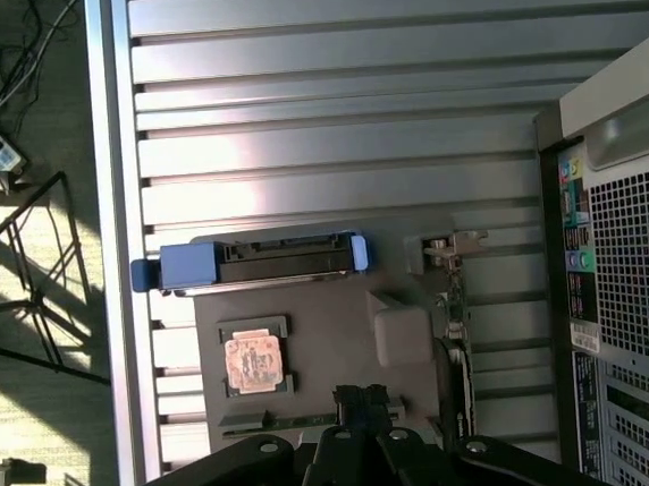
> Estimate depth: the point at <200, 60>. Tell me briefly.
It's roughly 38.0 cm from the lens.
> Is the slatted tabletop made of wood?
No, it looks like metal
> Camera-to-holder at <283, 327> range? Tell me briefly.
I'd say 35.3 cm.
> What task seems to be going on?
Handling computer parts
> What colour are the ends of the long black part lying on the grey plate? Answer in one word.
Blue
